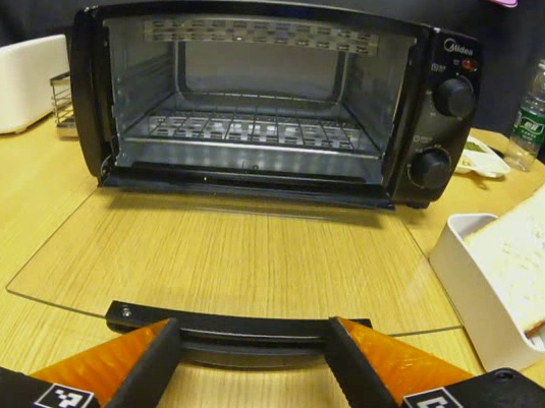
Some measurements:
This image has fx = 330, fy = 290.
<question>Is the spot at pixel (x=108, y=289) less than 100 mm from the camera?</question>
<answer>No.</answer>
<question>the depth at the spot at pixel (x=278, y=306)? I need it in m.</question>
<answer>Close to 0.193 m.</answer>
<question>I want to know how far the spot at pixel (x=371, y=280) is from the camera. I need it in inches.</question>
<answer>Maybe 8.6 in.</answer>
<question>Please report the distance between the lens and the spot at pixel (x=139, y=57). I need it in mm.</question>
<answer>The camera is 259 mm from the spot at pixel (x=139, y=57).</answer>
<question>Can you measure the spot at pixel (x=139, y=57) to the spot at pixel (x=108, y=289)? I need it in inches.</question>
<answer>Around 9.2 in, point to point.</answer>
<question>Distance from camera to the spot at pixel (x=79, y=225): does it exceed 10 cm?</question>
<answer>Yes.</answer>
